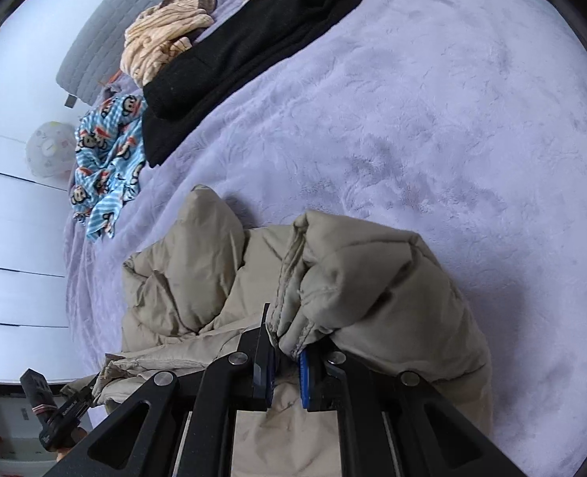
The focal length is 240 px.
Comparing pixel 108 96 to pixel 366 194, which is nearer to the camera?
pixel 366 194

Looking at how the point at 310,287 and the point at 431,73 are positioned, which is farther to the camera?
the point at 431,73

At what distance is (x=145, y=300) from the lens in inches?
10.55

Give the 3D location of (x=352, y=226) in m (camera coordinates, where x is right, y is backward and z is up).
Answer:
(0.022, -0.089, 0.005)

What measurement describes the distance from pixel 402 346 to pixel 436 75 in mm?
273

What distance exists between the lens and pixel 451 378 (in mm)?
89

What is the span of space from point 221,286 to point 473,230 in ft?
0.74

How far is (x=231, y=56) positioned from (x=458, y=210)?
1.413 feet

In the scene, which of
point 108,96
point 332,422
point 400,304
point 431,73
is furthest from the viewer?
point 108,96

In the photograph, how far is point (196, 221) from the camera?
0.21 metres

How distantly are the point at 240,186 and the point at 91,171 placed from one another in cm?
54.1

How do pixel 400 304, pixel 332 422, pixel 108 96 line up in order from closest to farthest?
pixel 400 304
pixel 332 422
pixel 108 96

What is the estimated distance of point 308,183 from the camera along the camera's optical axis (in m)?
0.24

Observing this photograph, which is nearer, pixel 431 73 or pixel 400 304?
pixel 400 304

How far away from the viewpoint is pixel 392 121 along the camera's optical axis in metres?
0.21

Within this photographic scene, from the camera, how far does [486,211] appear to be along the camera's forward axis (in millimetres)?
151

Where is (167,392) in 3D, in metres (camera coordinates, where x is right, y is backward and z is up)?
(-0.038, -0.055, -0.046)

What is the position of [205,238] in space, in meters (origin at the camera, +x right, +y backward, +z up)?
(-0.079, -0.210, 0.000)

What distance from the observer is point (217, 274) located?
0.22 m

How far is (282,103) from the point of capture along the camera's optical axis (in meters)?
0.28

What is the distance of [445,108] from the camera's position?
18.0 cm

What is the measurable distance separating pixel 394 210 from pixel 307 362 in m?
0.16

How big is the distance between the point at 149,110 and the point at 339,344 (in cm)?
58.7
